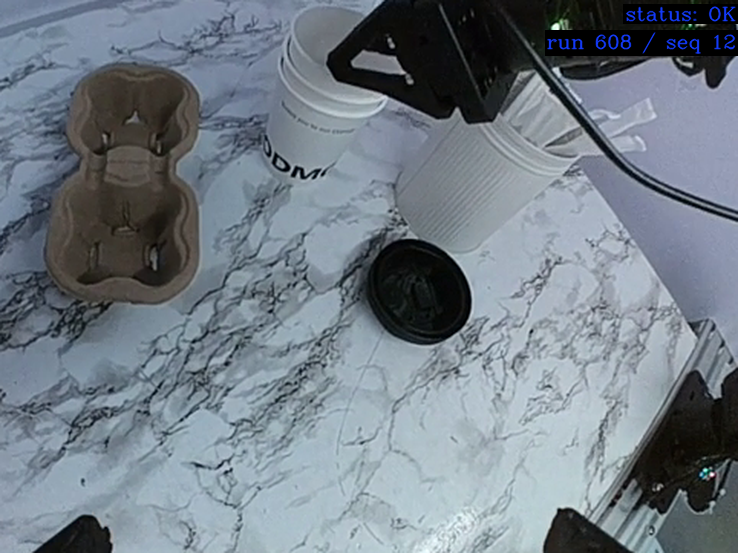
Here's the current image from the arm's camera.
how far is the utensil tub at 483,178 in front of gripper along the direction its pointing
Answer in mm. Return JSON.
{"answer_mm": 320}
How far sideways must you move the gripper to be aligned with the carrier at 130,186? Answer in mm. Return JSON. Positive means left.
{"left_mm": 138}
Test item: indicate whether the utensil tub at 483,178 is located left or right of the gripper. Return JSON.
{"answer": "right"}
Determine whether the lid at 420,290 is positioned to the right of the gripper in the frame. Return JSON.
{"answer": true}
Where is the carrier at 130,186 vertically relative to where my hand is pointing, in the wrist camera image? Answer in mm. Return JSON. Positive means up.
{"up_mm": 2}
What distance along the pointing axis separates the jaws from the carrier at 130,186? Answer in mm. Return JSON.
{"answer_mm": 284}
